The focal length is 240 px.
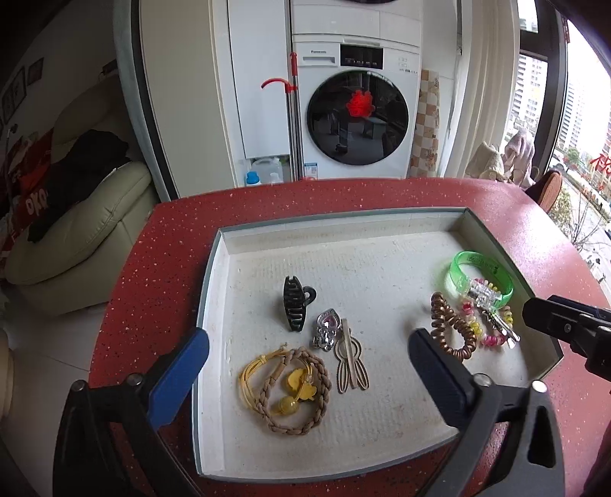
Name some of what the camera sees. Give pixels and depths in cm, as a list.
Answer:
- silver heart clip (327, 333): 17.1 cm
- wooden clip (349, 363): 15.8 cm
- tray (214, 291): 18.7 cm

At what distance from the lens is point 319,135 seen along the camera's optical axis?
997 millimetres

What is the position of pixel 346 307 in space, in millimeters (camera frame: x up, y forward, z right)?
(-38, 194, 32)

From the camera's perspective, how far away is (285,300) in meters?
0.18

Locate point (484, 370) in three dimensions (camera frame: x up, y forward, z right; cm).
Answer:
(-9.1, 14.0, 14.7)

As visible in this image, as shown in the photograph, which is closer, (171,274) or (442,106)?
(171,274)

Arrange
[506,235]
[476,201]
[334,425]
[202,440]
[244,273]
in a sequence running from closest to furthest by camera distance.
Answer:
[202,440], [334,425], [244,273], [506,235], [476,201]

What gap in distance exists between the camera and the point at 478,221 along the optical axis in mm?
224

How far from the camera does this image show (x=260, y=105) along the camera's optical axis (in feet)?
2.94

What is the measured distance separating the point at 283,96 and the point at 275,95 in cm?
3.6

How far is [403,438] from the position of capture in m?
0.12

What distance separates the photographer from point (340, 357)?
0.16 meters

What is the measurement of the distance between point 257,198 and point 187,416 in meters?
0.28

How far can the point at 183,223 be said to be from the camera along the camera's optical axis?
0.30 m

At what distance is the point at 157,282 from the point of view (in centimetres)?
22.8

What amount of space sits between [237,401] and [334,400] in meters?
0.07

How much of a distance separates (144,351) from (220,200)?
239 mm

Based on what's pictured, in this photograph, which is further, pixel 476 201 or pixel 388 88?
pixel 388 88
